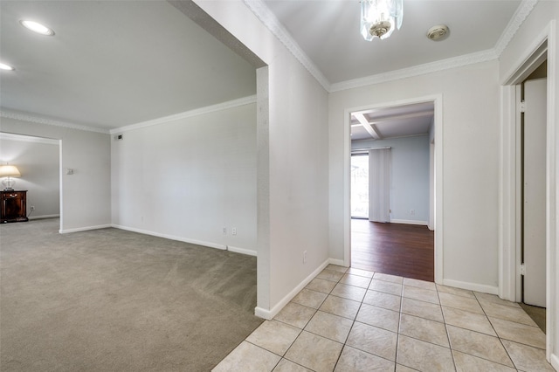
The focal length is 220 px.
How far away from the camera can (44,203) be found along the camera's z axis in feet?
24.9

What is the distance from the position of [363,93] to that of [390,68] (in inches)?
15.9

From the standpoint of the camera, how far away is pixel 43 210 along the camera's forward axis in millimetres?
7562

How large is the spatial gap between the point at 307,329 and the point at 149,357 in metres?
1.13

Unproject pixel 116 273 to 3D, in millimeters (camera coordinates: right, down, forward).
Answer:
(-2118, 1141, 2881)

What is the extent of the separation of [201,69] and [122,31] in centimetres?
84

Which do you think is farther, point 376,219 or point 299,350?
point 376,219

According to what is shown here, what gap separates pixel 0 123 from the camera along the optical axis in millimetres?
4336

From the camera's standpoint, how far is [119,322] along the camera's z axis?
1.87 meters

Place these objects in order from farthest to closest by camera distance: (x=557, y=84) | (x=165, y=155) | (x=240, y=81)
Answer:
(x=165, y=155) → (x=240, y=81) → (x=557, y=84)

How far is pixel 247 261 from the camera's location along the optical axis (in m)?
3.35

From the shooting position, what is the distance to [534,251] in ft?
6.66

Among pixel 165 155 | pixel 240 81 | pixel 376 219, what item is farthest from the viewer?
pixel 376 219

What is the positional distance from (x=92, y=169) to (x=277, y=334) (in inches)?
251

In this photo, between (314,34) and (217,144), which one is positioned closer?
(314,34)

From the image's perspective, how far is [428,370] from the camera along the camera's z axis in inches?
53.4

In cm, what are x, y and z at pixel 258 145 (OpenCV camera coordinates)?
(-19, -36, 194)

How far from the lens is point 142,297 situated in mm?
2283

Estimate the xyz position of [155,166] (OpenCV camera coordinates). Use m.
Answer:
(-2.72, -0.43, 4.88)

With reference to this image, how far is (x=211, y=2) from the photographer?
4.39 feet

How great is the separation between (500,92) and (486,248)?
1609 mm

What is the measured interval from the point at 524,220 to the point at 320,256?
204 centimetres

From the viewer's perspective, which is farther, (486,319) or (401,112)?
(401,112)
